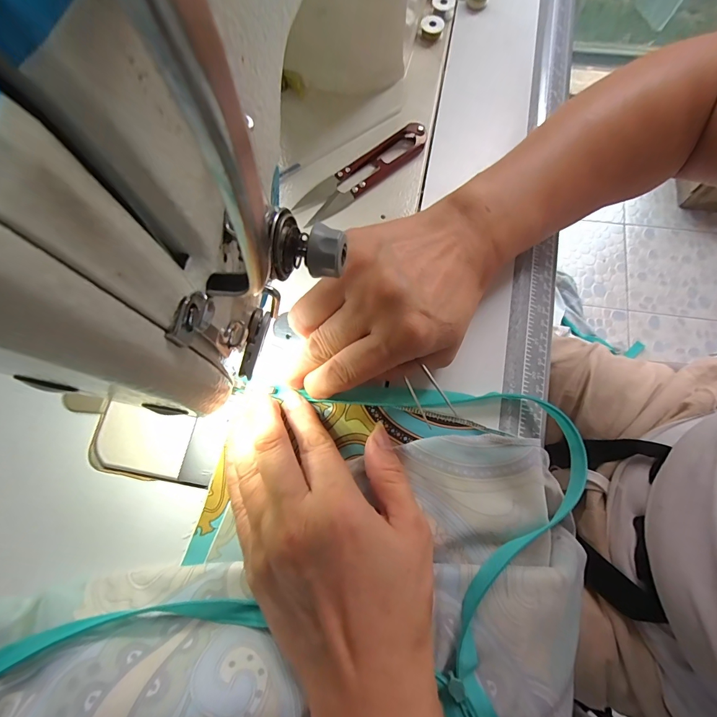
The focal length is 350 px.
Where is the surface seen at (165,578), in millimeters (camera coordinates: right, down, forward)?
(-107, 123, 196)

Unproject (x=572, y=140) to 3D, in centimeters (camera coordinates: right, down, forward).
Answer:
(13.6, -13.6, 22.6)

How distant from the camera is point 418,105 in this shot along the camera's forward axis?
306 millimetres

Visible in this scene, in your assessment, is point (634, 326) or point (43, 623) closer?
point (43, 623)

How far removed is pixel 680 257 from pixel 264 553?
1.415m

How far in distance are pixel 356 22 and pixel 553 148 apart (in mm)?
166

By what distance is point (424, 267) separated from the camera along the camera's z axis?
191 millimetres

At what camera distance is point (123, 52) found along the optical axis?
0.216 feet

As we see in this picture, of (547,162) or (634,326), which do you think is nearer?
(547,162)

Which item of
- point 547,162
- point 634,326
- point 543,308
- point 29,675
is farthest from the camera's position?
point 634,326

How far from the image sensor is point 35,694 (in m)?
0.155

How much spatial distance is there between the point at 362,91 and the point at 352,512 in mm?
336

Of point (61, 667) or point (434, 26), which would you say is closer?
point (61, 667)

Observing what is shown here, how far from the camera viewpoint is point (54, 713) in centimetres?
15.0

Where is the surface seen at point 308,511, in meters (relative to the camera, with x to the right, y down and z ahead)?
(-0.023, 0.072, 0.162)

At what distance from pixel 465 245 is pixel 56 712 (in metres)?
0.294

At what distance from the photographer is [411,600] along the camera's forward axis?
15.8 cm

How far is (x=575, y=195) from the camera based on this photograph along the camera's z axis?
234 millimetres

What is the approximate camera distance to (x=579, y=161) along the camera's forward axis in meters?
0.225

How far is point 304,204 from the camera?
27.9cm

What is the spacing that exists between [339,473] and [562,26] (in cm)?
43.5

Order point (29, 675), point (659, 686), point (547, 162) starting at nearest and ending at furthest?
point (29, 675)
point (547, 162)
point (659, 686)

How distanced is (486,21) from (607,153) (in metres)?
0.209
